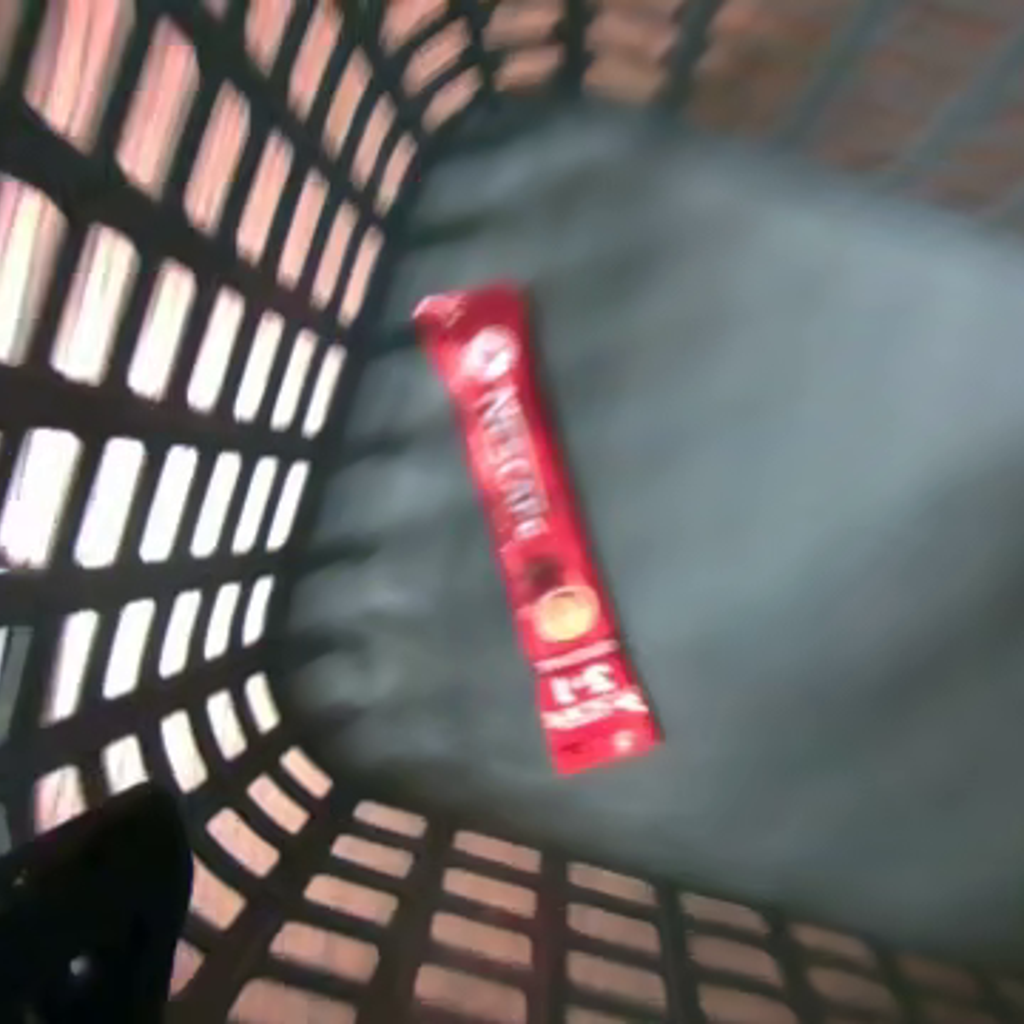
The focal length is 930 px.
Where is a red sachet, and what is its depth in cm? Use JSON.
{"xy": [541, 527], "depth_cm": 28.8}
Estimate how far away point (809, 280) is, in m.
0.30
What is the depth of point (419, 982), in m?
0.21
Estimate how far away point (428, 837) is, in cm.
27.3
